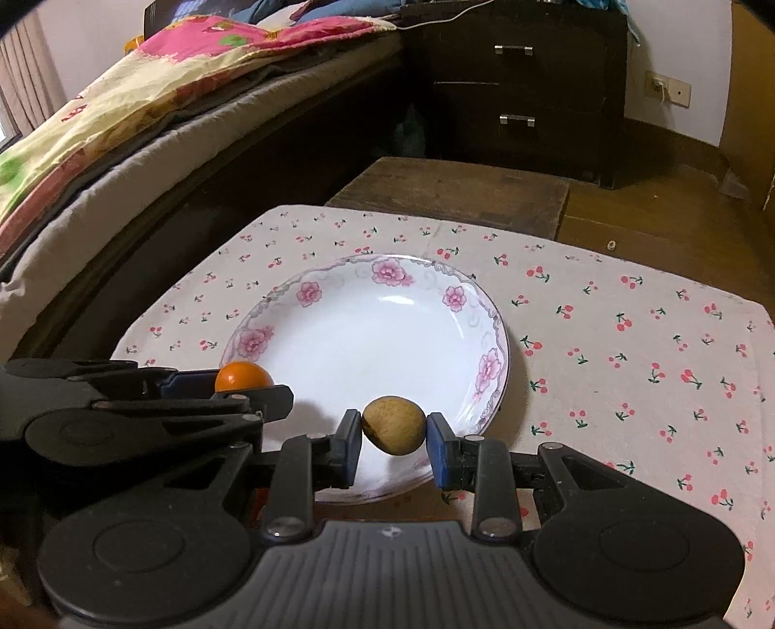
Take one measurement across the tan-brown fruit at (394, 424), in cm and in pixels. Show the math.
Real size ≈ 2.4 cm
Endpoints: (394, 396), (394, 456)
Size in the image = 456 − 396 = 60 px
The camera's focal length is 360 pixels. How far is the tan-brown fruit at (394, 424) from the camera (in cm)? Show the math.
Depth = focal length × real size ÷ size in the image = 360 × 2.4 ÷ 60 = 14.4 cm
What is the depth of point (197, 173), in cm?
38.6
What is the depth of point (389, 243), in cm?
33.5
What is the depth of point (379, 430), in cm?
13.5
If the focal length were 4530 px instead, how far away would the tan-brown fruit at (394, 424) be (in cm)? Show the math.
Depth = focal length × real size ÷ size in the image = 4530 × 2.4 ÷ 60 = 181.2 cm
